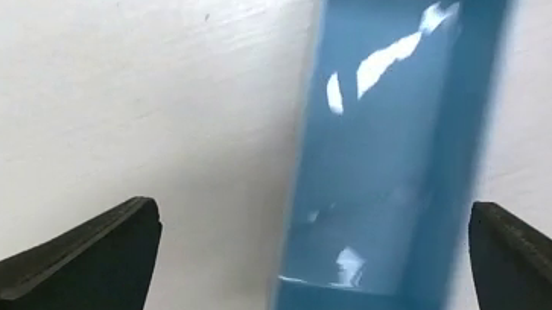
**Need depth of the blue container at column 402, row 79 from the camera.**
About 11.8 in

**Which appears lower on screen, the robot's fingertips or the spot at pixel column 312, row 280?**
The spot at pixel column 312, row 280

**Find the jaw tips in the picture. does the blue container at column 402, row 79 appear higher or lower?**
Higher

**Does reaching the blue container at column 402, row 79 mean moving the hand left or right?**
Right

